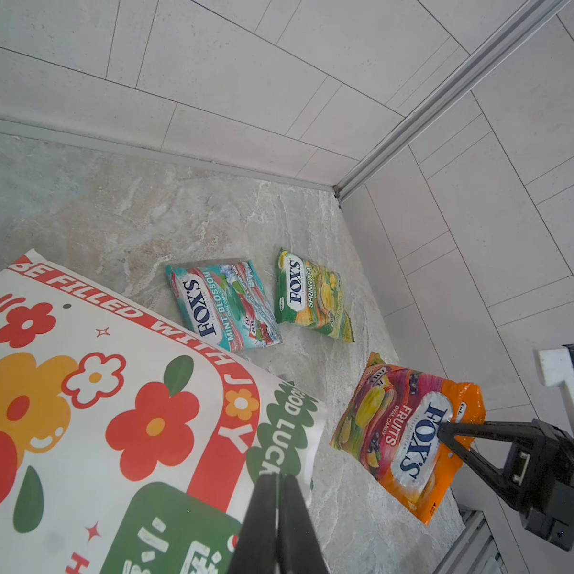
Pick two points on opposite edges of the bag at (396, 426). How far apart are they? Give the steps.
Physical size ≈ 13.7 cm
Edges: (349, 402), (460, 459)
Size in pixels = √((460 − 349)² + (459 − 402)²) = 125 px
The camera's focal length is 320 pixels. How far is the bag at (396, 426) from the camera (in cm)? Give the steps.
Distance = focal length × physical size ÷ size in pixels = 320 × 13.7 ÷ 125 = 35.1 cm
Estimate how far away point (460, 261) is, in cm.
64.2
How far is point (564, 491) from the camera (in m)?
0.250
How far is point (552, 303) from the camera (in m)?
0.537
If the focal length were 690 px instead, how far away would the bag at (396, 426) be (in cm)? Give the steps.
Distance = focal length × physical size ÷ size in pixels = 690 × 13.7 ÷ 125 = 75.6 cm
